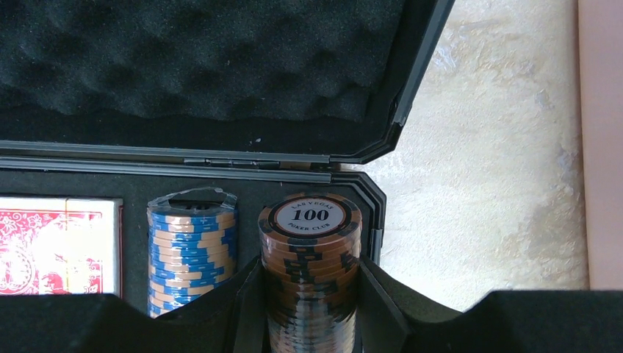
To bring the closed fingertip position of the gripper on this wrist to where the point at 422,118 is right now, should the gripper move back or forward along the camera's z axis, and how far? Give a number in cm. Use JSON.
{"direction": "forward", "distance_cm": 5.5}

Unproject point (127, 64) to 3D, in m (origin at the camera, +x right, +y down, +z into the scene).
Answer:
(-0.074, -0.045, 0.123)

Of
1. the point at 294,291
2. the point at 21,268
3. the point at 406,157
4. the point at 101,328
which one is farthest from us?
the point at 406,157

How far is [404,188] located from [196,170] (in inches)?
5.00

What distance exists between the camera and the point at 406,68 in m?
0.110

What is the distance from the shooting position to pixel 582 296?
33 millimetres

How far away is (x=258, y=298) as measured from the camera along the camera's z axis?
94mm

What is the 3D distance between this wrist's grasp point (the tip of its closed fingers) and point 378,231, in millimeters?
34

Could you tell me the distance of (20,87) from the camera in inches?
5.11

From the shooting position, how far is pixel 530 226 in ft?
0.700

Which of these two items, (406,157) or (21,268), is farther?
(406,157)

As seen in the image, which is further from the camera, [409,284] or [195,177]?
[409,284]

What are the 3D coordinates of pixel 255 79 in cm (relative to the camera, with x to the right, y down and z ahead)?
(-2.5, -4.2, 13.1)

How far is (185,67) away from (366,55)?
7.1 cm

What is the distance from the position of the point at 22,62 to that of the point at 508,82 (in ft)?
0.824

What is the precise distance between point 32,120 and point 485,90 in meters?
0.242

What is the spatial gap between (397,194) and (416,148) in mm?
32

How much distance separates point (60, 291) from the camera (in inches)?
5.55

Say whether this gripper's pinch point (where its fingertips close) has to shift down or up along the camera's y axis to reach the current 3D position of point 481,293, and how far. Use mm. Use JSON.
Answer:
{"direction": "down", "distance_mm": 41}

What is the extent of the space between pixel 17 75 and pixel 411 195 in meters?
0.204

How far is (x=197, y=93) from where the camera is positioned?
0.442 ft

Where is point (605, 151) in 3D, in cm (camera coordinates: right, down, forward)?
(16.8, -1.7, 18.4)

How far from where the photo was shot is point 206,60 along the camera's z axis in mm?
123

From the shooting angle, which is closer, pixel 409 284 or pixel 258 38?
pixel 258 38

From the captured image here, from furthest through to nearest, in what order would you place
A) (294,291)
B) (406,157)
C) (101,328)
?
(406,157)
(294,291)
(101,328)

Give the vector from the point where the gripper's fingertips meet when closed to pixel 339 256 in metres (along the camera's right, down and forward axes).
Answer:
(0.009, -0.012, -0.044)

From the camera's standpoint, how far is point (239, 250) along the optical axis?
14.9cm
